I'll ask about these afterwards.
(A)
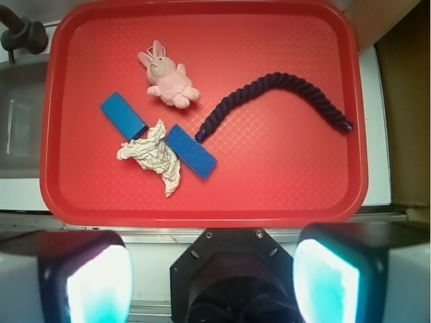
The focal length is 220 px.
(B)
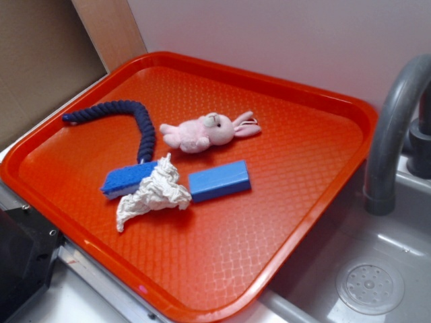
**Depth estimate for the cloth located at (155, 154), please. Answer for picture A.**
26.3 cm

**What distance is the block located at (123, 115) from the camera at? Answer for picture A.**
28.7 cm

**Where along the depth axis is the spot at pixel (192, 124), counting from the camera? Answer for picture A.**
29.4 cm

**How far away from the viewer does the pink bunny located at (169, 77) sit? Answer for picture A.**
27.2 cm

